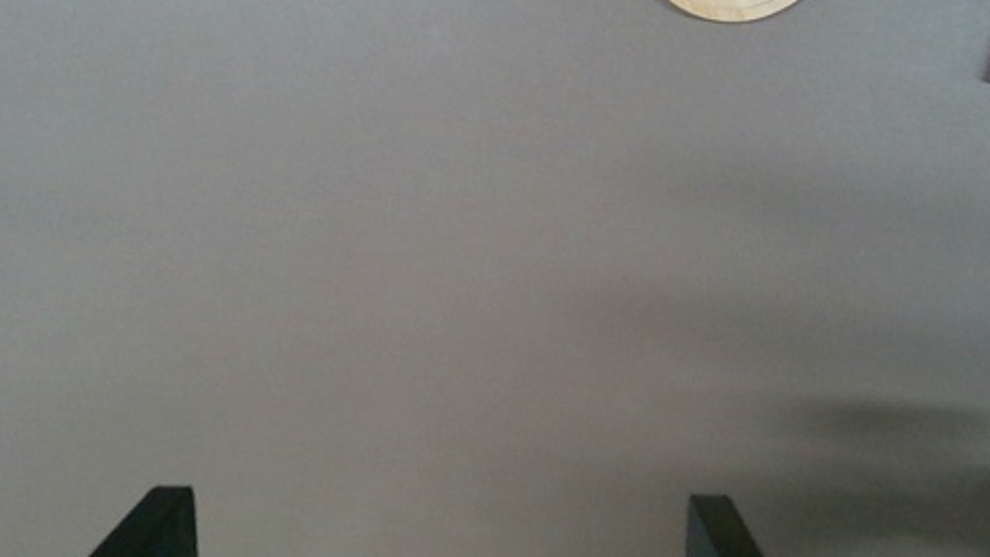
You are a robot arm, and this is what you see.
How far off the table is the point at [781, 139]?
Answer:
0.0 centimeters
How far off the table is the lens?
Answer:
58.1 centimeters
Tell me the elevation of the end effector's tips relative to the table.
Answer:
43.6 centimeters
